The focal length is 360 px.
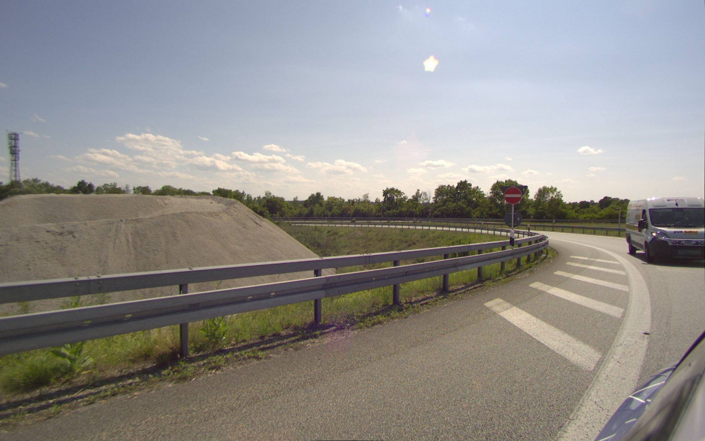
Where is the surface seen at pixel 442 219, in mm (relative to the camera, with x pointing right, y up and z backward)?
(20027, -691, -77135)

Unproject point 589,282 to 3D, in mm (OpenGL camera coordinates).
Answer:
(5981, -1571, -9033)

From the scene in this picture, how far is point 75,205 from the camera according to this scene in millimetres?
37938

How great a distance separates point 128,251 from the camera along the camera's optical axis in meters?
30.3

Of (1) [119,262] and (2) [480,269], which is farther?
(1) [119,262]

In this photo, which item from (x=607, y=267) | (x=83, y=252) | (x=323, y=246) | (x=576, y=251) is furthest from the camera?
(x=323, y=246)

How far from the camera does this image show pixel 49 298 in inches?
976

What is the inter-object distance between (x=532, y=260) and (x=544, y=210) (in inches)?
2712

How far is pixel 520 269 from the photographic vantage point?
11.8 metres

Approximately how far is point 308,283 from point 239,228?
367 inches

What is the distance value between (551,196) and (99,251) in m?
77.7

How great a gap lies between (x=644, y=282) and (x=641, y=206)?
29.1 feet

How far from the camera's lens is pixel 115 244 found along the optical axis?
3056cm

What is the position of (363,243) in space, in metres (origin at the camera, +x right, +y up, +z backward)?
(2.72, -4.51, -62.90)

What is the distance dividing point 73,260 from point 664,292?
34549 millimetres

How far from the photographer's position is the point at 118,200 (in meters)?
40.6

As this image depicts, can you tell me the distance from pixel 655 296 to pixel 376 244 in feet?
176

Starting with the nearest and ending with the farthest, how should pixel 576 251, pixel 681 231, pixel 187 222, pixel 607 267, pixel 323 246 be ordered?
pixel 607 267
pixel 681 231
pixel 576 251
pixel 187 222
pixel 323 246

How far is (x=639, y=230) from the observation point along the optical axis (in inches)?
624

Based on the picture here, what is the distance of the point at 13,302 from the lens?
2388 cm

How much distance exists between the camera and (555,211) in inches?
2997

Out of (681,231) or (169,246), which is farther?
(169,246)

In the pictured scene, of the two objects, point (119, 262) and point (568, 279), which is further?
point (119, 262)
